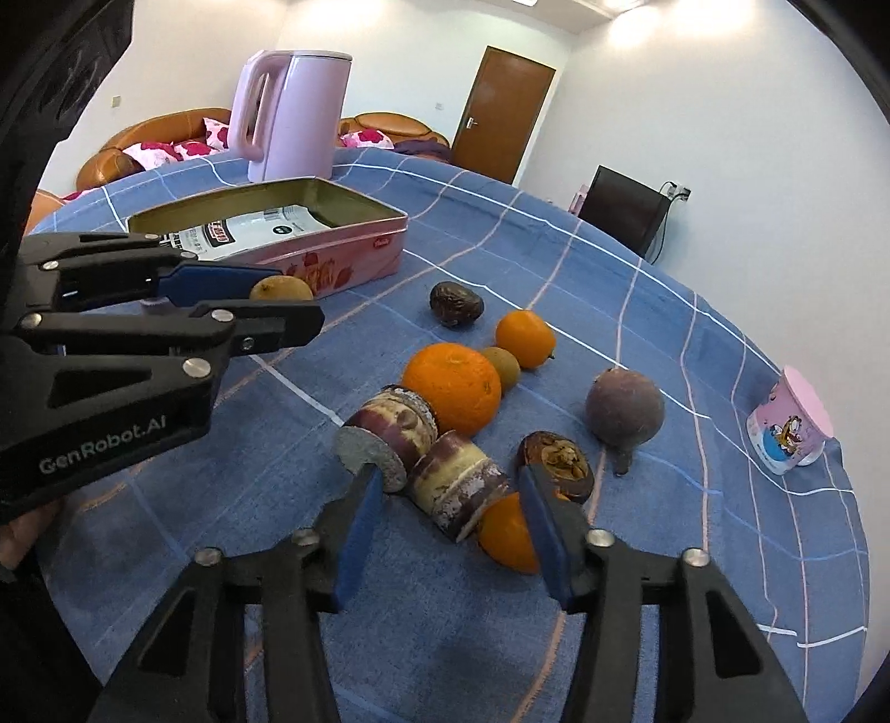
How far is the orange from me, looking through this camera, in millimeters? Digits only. 111
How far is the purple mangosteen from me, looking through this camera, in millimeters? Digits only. 166
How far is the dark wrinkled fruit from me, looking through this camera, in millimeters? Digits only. 216
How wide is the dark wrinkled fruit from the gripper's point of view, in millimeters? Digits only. 36
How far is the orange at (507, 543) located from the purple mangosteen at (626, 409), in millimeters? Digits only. 102
